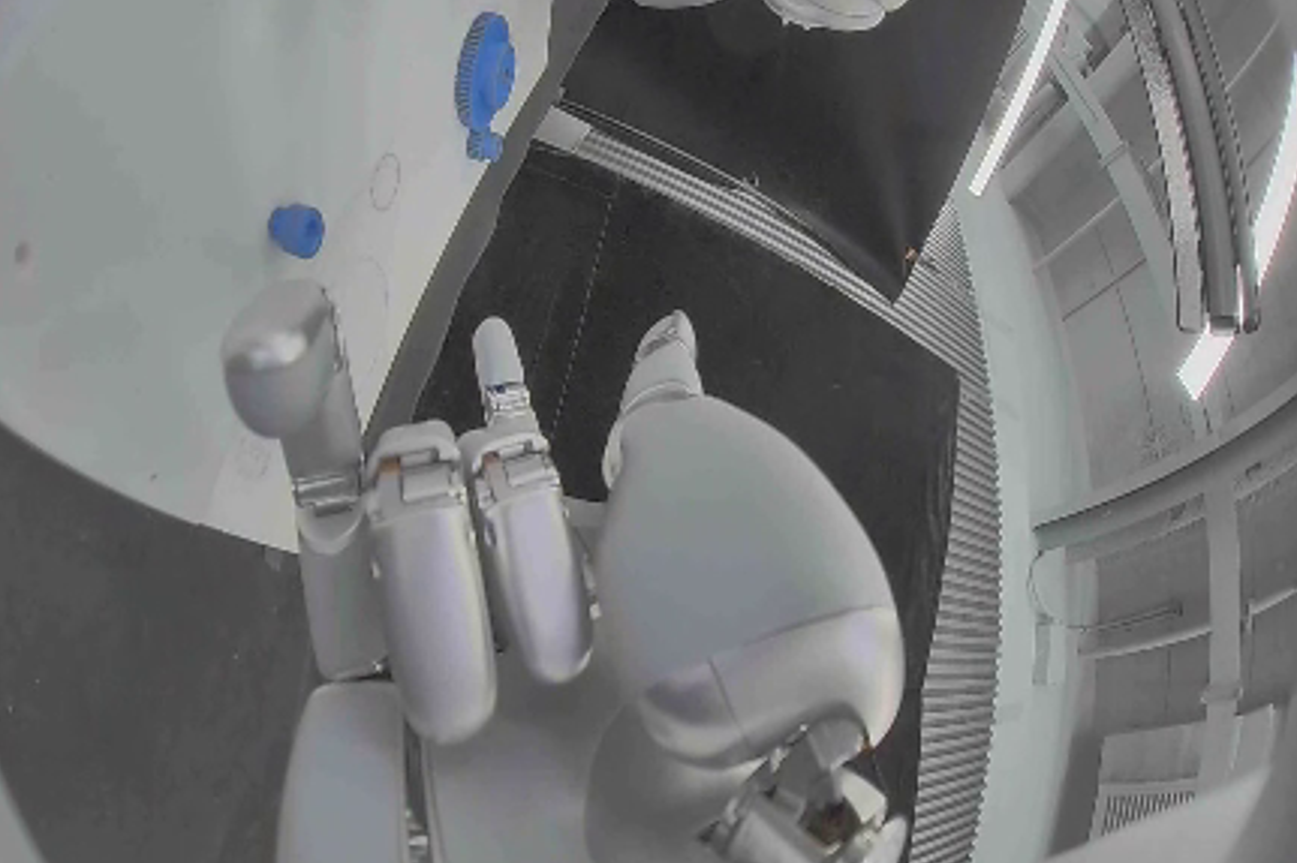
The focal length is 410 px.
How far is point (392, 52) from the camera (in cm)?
13.3
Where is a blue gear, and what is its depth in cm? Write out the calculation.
Position in the image: (485, 79)
Edges: (469, 154), (497, 15)
Size in pixels = √((497 − 469)² + (154 − 15)²) = 142 px
Real size ≈ 7.3 cm
Distance = focal length × real size ÷ size in pixels = 410 × 7.3 ÷ 142 = 21.1 cm
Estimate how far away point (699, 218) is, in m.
0.94
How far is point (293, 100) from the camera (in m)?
0.09
